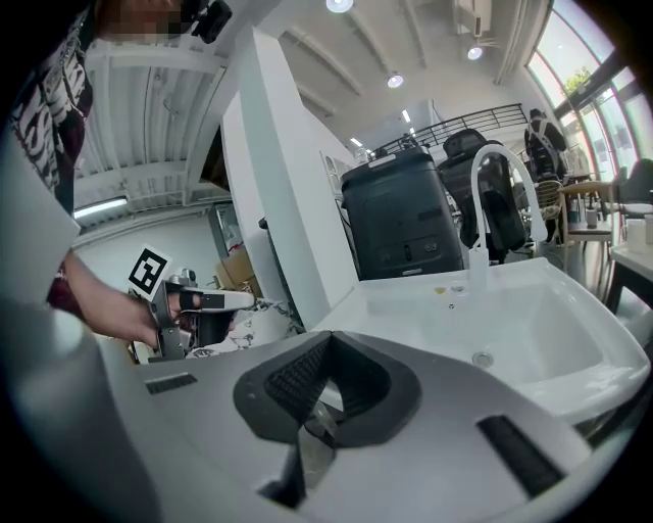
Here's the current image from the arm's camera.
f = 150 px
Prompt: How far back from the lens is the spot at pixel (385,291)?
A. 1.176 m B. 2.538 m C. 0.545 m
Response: C

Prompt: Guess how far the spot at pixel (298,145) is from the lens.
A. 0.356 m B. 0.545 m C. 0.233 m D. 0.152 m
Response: B

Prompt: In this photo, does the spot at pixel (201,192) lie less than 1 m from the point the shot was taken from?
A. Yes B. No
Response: B

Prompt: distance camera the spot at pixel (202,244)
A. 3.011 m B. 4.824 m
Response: A

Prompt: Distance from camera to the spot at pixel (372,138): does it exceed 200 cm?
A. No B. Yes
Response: B

